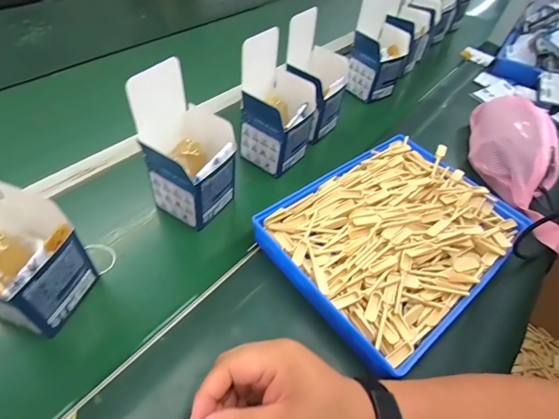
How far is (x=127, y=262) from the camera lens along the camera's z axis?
424 millimetres

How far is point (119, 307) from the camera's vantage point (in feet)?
1.342

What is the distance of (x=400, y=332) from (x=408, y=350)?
0.75 inches

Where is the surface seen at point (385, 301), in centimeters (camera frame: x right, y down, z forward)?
(11.6, 10.1, 37.9)

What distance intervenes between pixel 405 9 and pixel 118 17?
3.373 feet

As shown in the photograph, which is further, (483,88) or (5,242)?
(483,88)

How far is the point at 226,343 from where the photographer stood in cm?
36.6

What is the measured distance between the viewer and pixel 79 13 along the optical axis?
1.184 meters

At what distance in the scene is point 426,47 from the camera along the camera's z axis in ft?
2.777

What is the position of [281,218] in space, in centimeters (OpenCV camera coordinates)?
(0.2, 1.1, 44.6)

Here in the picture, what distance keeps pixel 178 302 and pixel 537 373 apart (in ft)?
2.845

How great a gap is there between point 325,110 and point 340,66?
0.260 feet

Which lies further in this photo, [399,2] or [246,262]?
[399,2]

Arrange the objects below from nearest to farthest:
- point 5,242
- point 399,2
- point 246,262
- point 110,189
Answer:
point 5,242, point 246,262, point 110,189, point 399,2

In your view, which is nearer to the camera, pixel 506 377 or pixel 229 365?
pixel 229 365

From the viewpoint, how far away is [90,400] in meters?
0.311

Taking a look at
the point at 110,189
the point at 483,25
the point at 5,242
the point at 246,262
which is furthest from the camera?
the point at 483,25

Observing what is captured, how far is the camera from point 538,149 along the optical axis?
54.7 centimetres

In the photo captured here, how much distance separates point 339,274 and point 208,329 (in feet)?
0.518

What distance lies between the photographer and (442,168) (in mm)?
524

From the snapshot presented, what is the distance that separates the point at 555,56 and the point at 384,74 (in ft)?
1.343

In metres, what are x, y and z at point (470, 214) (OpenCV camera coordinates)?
(0.254, 0.007, 0.464)

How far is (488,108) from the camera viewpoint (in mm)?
640
